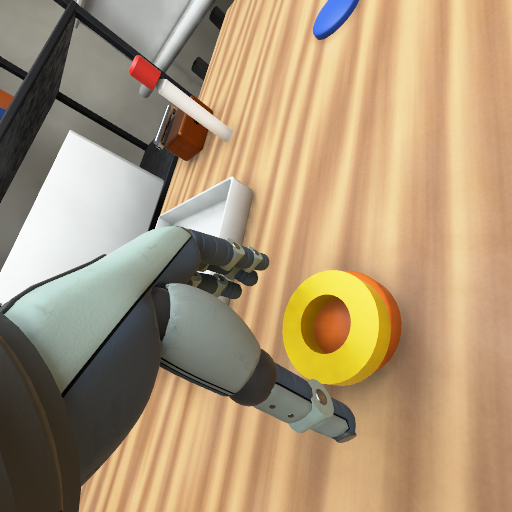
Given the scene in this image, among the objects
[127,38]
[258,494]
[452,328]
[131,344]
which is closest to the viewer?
[131,344]

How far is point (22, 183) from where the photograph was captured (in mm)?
1683

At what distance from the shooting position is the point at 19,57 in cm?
174.1

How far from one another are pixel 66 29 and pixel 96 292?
1542 mm

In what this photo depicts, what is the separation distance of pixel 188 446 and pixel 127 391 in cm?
26.7

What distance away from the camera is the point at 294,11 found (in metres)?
0.44

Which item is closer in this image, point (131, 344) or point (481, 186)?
point (131, 344)

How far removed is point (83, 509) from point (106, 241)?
0.74 metres

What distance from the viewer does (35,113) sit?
1239mm

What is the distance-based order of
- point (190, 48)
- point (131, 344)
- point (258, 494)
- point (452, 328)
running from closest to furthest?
point (131, 344) → point (452, 328) → point (258, 494) → point (190, 48)

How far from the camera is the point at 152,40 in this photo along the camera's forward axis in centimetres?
136.0

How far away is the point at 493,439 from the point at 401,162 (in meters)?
0.17

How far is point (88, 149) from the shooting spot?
94.3 cm

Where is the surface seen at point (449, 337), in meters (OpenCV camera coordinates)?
(0.103, 0.043, 0.147)

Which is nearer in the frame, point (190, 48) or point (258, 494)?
point (258, 494)

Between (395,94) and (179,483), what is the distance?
0.40 metres

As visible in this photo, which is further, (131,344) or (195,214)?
(195,214)

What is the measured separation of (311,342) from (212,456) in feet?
0.51

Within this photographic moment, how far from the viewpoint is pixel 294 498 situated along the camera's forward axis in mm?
179

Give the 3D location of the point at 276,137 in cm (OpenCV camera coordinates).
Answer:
(2.6, -15.0, 35.1)

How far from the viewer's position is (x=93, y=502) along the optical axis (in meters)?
0.38

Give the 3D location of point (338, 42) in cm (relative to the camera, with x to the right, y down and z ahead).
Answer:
(9.5, -24.7, 32.1)

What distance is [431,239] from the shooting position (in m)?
0.17
